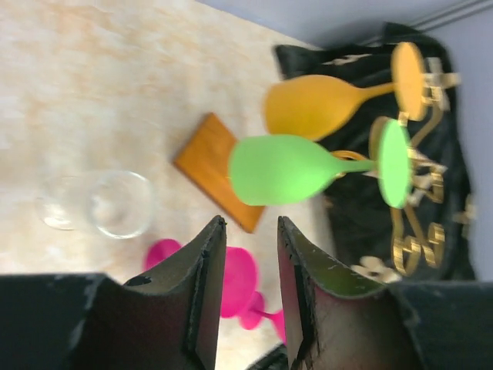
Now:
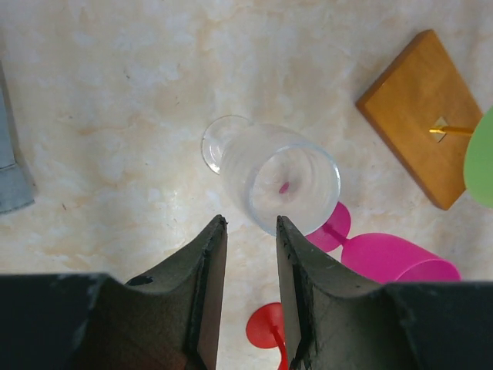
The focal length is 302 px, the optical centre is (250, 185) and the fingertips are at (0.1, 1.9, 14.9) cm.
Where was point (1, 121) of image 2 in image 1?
out of view
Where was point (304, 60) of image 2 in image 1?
[125, 132]
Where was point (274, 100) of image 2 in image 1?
[104, 162]
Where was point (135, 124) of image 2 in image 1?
out of view
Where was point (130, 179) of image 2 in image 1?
out of view
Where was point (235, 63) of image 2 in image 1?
[65, 135]
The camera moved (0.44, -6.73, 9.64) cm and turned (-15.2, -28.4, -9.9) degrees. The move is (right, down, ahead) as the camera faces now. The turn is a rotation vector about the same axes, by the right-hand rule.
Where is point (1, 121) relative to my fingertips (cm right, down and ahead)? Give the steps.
Match in image 1: out of view, so can't triangulate
Depth ≈ 25.7 cm
Right of the camera ≈ -21.5 cm
Down from the camera ≈ -5.5 cm
From the fingertips = (right, down, depth) - fingertips = (-21.5, -5.5, 25.7) - (0.1, 1.9, 14.9) = (-21.6, -7.4, 10.8) cm
If I closed now, would that point be between the fingertips? no
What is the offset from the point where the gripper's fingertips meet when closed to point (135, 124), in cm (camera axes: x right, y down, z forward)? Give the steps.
Match in image 1: out of view, so can't triangulate
Depth ≈ 30.4 cm
Right of the camera = (x - centre x) × depth / focal length = (135 - 250) × 30.4 / 302 = -11.6 cm
Down from the camera = (y - centre y) × depth / focal length = (124 - 185) × 30.4 / 302 = -6.1 cm
From the fingertips = (right, down, depth) - fingertips = (-11.6, -6.1, 30.4) - (0.1, 1.9, 14.9) = (-11.7, -8.0, 15.5) cm
If I closed now, would that point be between the fingertips? no
